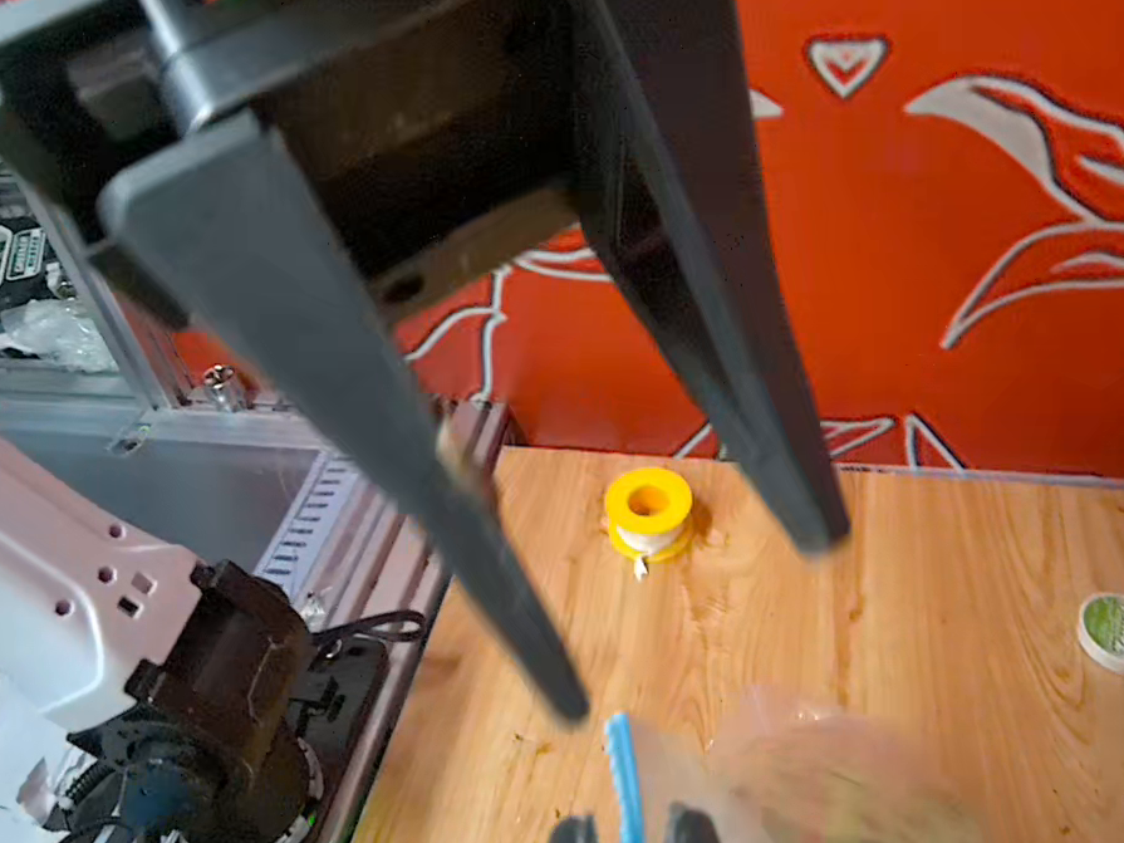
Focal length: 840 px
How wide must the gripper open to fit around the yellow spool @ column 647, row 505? About 61mm
